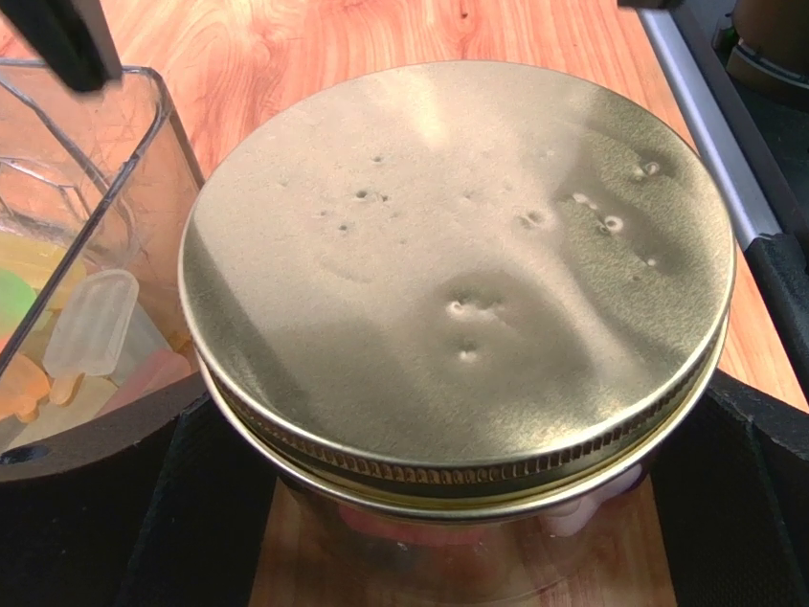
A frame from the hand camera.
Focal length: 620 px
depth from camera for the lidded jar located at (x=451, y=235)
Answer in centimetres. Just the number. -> 8.9
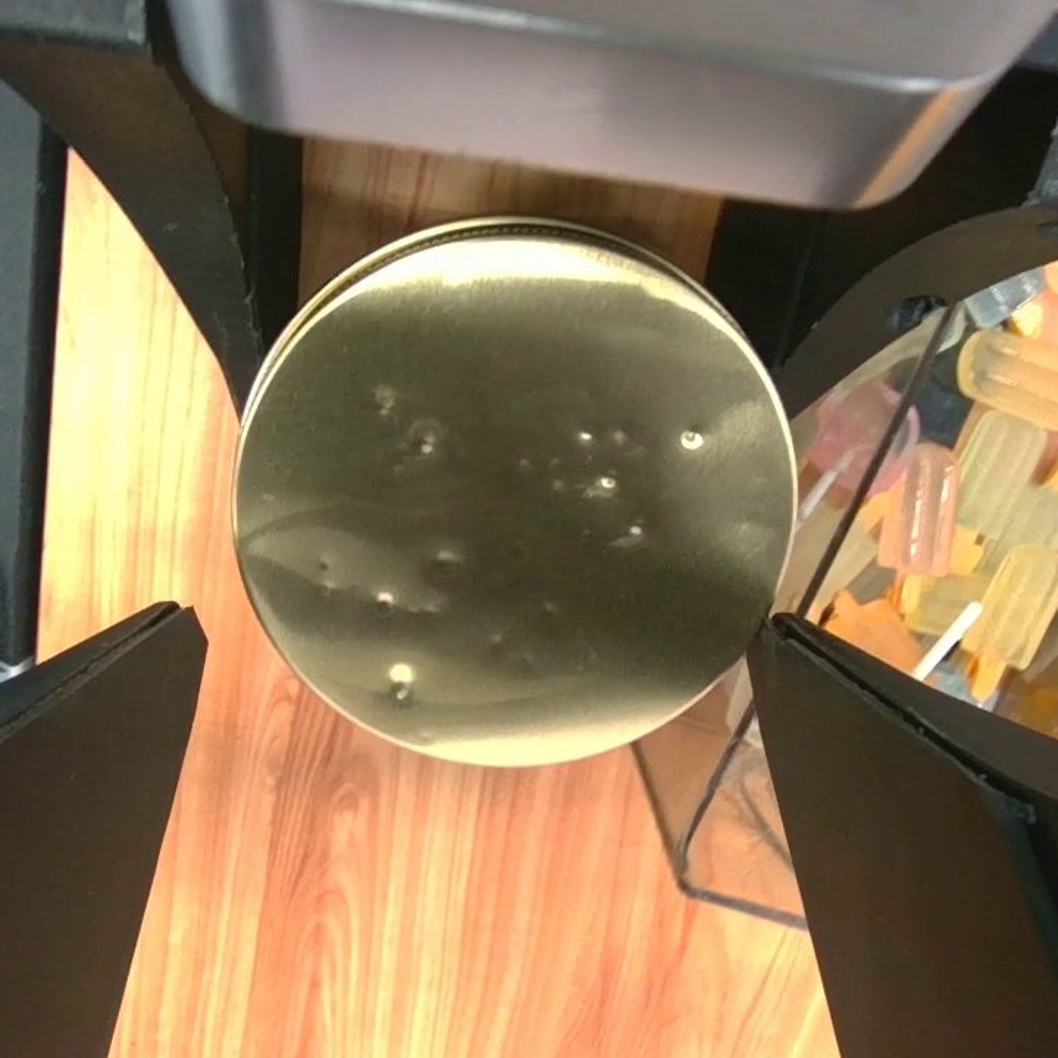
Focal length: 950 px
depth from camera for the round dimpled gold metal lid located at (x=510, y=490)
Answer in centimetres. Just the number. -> 13.4
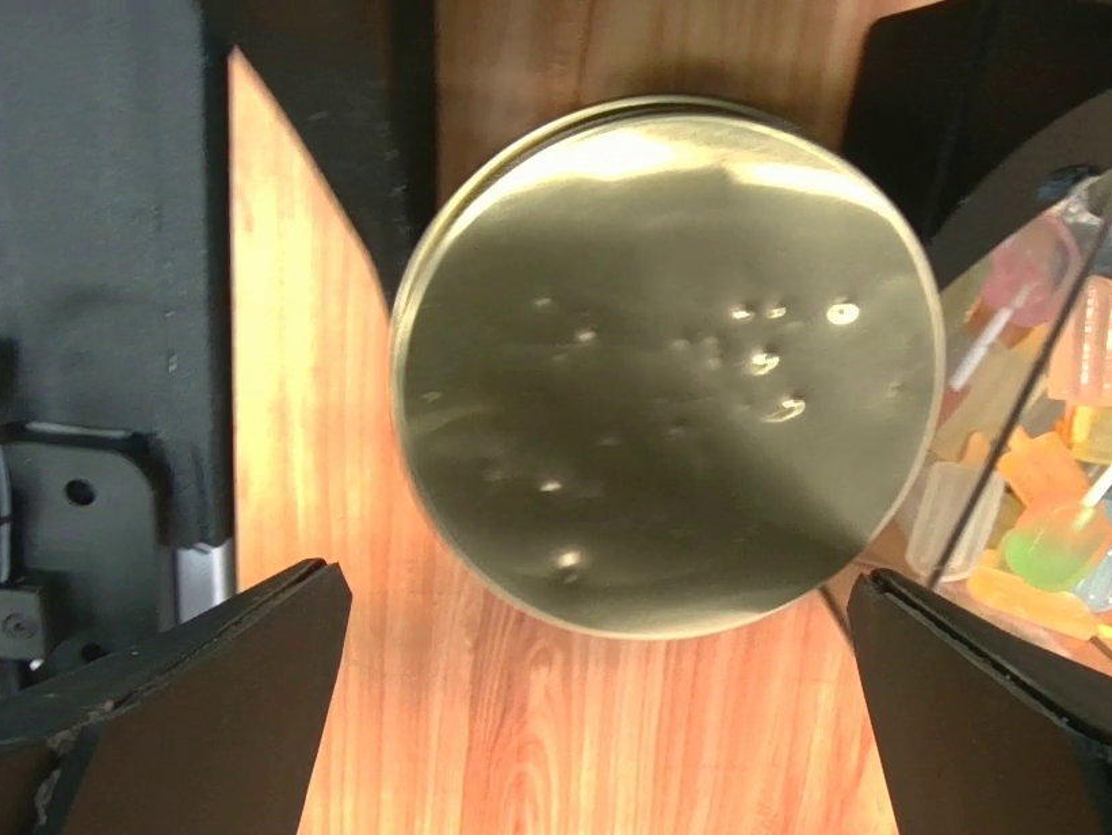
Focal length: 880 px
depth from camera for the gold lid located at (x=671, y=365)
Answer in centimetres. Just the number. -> 12.7
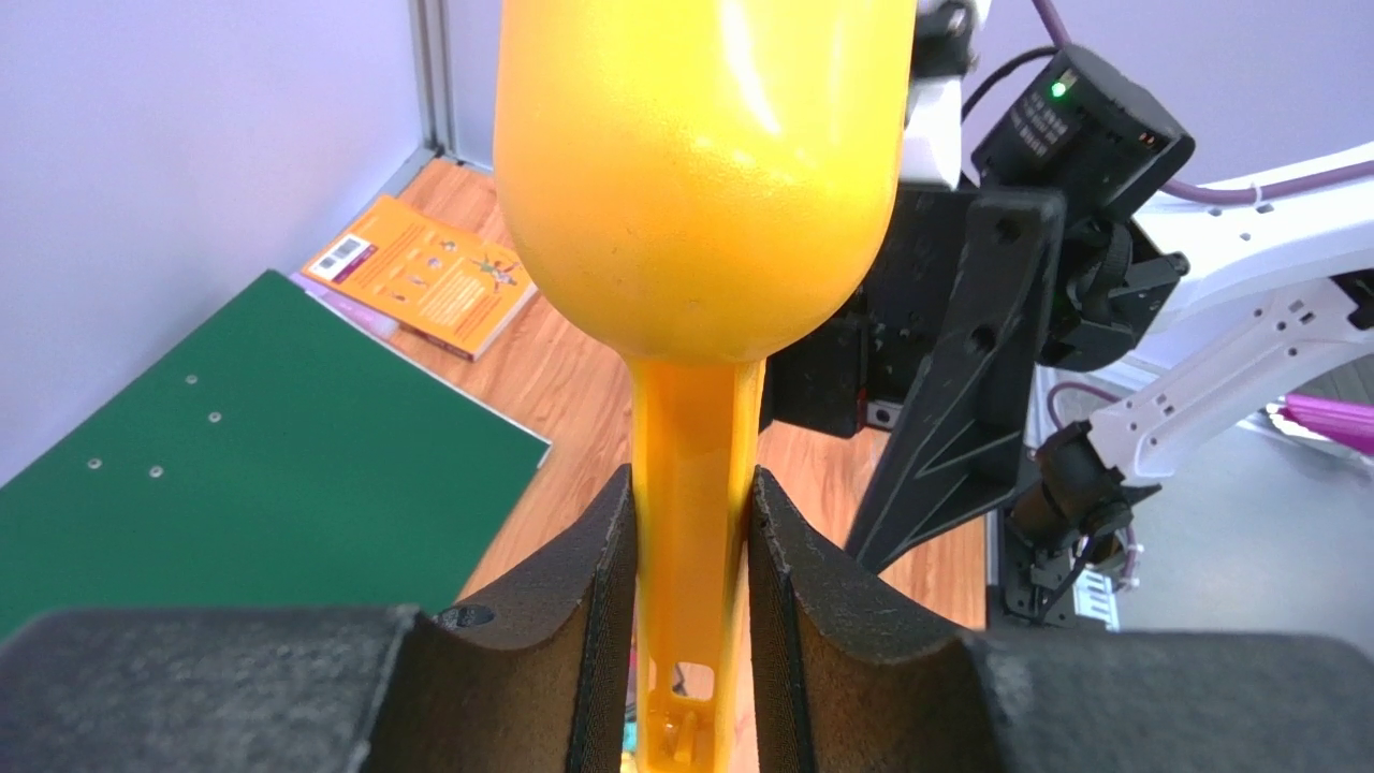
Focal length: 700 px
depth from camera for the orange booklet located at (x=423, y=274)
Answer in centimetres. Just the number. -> 70.6
